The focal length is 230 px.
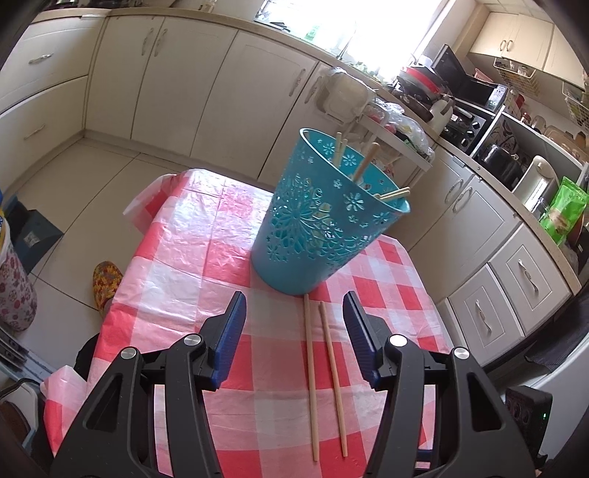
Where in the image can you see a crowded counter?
(479,110)

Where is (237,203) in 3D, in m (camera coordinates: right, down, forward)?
(-0.084, -0.055, 0.334)

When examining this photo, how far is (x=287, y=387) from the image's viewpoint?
18.0 cm

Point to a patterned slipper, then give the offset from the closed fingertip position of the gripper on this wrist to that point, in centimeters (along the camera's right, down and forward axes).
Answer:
(105, 283), offset (-47.9, 7.9, 29.5)

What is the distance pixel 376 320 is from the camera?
0.091 metres

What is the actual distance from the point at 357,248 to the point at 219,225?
0.578ft

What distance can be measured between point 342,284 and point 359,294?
0.033m

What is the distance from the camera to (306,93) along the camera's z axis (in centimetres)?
83.0

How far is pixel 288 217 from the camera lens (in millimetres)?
206

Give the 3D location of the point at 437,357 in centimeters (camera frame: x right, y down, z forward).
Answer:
(5.7, 4.7, 6.7)

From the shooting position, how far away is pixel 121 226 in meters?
0.645

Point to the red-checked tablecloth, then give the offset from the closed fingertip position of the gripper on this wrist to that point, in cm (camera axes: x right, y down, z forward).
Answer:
[191, 243], offset (-11.6, -3.0, 11.3)

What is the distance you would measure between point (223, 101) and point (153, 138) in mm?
411

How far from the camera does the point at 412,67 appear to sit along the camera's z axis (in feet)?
3.200

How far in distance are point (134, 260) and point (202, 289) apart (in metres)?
0.079

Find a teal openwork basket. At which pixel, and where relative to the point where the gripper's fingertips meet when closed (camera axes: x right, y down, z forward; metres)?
(328, 221), offset (0.029, -0.049, 0.052)

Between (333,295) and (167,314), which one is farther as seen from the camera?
(333,295)

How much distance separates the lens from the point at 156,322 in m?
0.163

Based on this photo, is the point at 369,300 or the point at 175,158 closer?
the point at 369,300

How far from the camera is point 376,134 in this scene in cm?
71.0

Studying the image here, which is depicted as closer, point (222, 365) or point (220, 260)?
point (222, 365)
